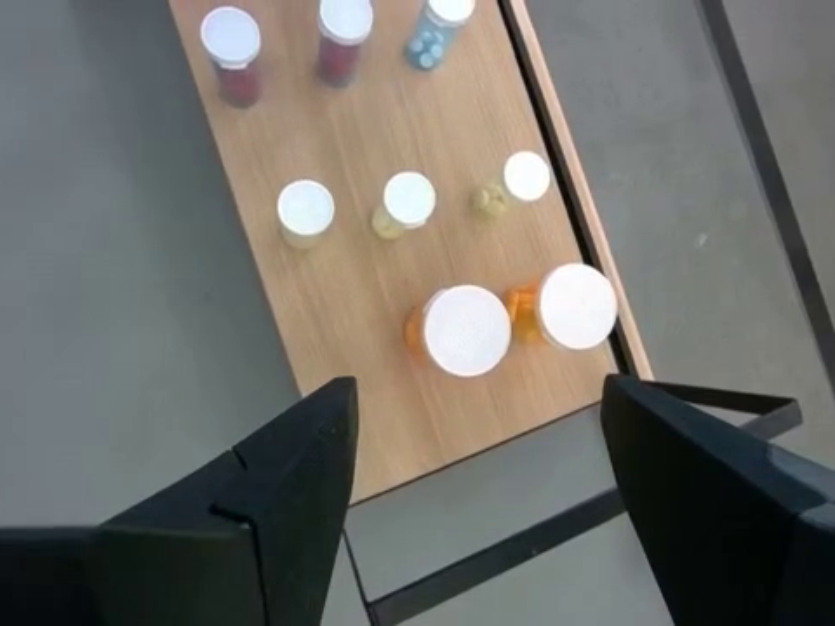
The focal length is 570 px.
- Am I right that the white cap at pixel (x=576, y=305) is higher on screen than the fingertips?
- Yes.
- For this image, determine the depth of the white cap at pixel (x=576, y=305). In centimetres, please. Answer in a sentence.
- It's 29.8 cm away.
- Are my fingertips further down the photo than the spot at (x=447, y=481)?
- No.
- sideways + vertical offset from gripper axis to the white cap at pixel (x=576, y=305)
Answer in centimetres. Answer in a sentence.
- It's 6.1 cm right and 4.5 cm down.
